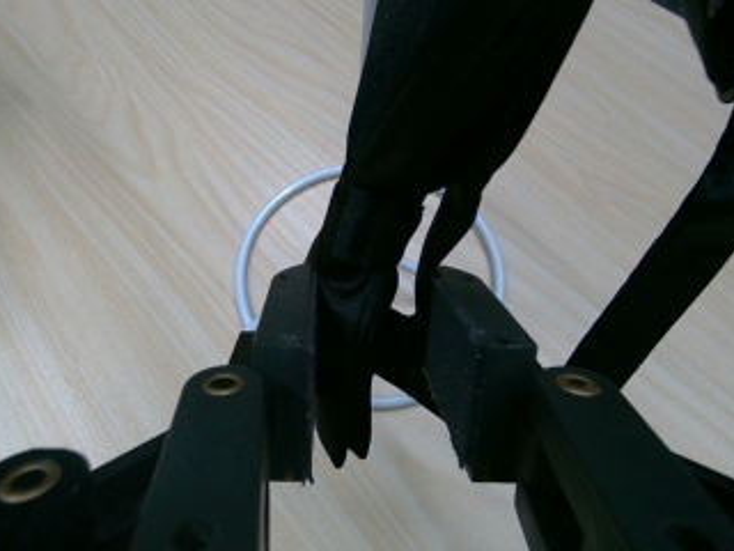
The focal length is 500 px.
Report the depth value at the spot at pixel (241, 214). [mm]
270 millimetres
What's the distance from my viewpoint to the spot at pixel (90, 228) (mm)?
261 millimetres
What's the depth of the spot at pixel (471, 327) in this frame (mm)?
82 millimetres
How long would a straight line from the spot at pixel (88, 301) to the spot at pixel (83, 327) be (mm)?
14 millimetres
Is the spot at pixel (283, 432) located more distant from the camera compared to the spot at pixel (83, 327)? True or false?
false
